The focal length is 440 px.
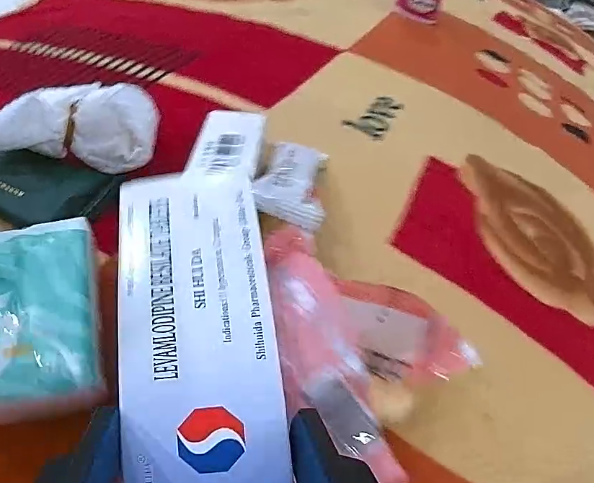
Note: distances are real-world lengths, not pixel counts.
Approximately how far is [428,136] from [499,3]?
1.818 ft

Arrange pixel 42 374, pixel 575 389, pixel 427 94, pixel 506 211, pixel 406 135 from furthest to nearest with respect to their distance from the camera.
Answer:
pixel 427 94 → pixel 406 135 → pixel 506 211 → pixel 575 389 → pixel 42 374

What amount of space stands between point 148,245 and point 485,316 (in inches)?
6.23

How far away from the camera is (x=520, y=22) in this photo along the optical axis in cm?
57.6

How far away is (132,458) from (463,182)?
239 millimetres

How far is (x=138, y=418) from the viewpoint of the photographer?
0.311 feet

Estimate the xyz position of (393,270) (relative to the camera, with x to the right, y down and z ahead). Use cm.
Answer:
(4.6, 1.2, 20.5)

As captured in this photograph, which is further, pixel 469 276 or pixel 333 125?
pixel 333 125

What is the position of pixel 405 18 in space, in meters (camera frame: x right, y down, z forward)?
(0.128, -0.243, 0.435)

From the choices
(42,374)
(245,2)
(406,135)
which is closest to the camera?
(42,374)

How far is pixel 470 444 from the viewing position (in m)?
0.158

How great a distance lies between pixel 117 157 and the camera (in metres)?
0.197

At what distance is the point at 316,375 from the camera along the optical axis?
0.422 ft

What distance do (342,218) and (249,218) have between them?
0.091m

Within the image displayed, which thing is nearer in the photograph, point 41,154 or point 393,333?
point 393,333

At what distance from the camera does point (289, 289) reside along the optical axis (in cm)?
14.3

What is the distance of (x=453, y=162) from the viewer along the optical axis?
0.895 feet

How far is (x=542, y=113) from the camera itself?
36.7cm

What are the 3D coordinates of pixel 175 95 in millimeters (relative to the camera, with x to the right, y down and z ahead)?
(-72, -93, 262)

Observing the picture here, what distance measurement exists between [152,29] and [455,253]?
0.282 m

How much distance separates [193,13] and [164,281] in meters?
0.322

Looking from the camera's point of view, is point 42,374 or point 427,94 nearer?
point 42,374

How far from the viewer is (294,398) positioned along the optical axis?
12.4 centimetres
